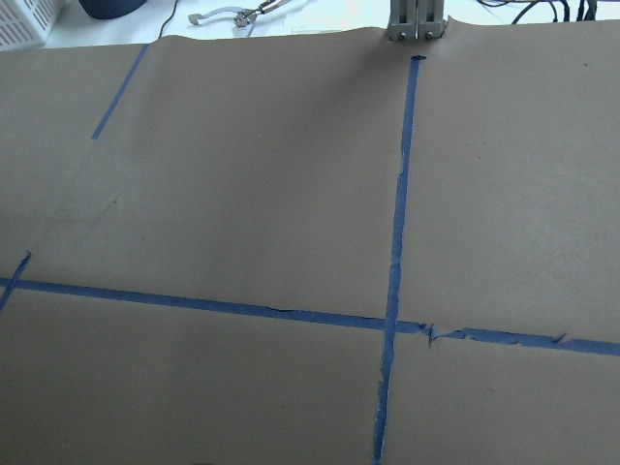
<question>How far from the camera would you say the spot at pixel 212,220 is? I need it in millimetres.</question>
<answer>473</answer>
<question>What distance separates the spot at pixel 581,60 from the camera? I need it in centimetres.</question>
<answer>49.4</answer>
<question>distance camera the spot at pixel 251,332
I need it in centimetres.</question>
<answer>39.8</answer>
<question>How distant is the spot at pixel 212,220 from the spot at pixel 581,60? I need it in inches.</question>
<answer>17.4</answer>
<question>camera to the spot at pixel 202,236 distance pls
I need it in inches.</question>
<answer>18.3</answer>
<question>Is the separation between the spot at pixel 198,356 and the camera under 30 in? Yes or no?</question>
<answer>Yes.</answer>
